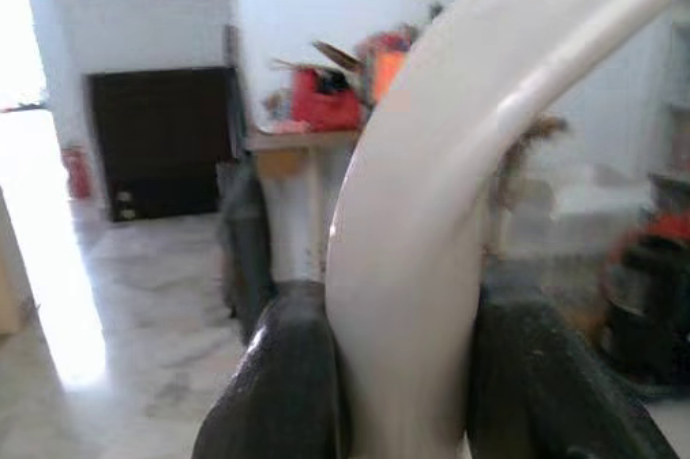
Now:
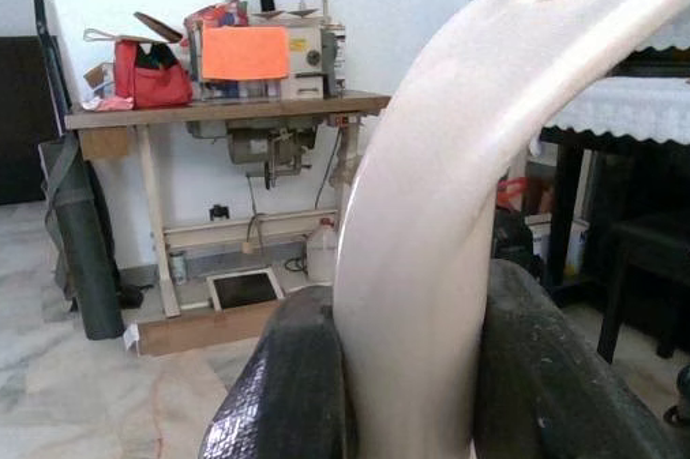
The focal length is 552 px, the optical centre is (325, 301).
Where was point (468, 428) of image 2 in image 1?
on the gripper
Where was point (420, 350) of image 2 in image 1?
moved
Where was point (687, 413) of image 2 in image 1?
out of view
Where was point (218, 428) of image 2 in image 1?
on the gripper
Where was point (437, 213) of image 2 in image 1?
moved
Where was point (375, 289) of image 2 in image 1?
moved
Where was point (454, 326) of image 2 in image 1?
moved
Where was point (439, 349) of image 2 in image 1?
moved
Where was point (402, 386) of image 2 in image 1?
moved
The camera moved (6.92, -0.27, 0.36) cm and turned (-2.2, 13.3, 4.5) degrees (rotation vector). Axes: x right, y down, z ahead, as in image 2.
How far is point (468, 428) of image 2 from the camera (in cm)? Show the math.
In image 1: it moves with the camera, so can't triangulate
Estimated depth ~ 8.4 cm
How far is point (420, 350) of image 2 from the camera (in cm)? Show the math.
In image 1: it moved, so can't triangulate
Estimated depth ~ 7.1 cm
